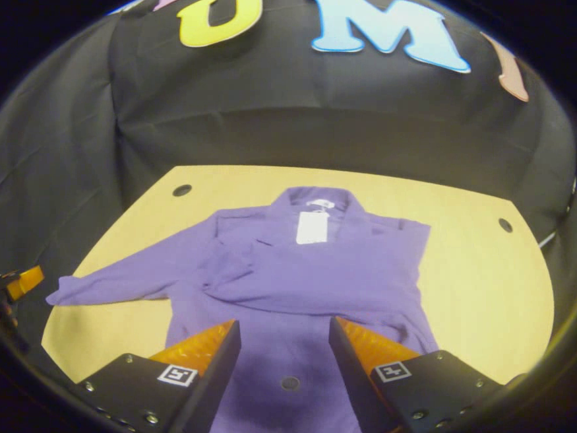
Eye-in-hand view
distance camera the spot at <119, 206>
630 mm

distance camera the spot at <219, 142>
559 mm

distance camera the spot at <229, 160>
597 mm

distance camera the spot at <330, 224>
374 mm

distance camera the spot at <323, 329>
217 mm

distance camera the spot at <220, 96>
454 mm

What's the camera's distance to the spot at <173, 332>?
201 mm

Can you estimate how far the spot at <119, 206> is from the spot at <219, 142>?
502 mm

